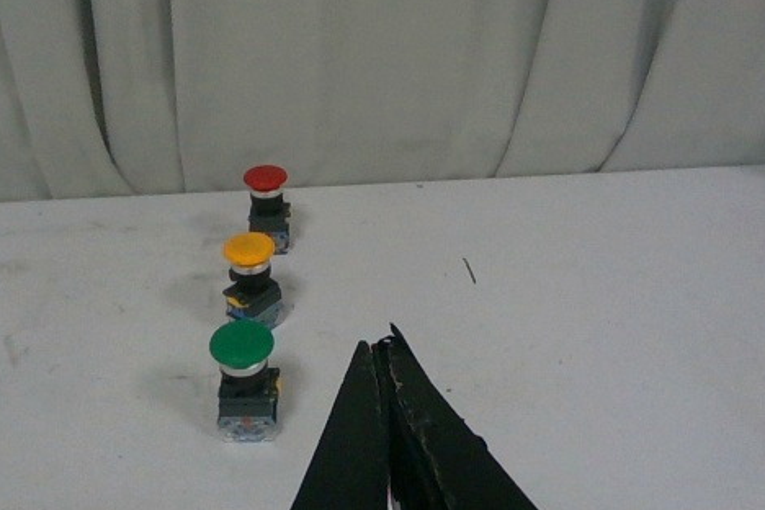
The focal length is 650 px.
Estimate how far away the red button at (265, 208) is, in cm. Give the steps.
True size ≈ 3.6 cm
Edge pixels: (248, 211), (289, 206)
Apparent size = sqrt((289 - 248)^2 + (211 - 206)^2) = 41 px
Depth = focal length * true size / apparent size = 650 * 3.6 / 41 = 57.1 cm
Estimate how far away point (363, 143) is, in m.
0.663
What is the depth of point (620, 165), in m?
0.701
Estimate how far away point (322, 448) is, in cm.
7.7
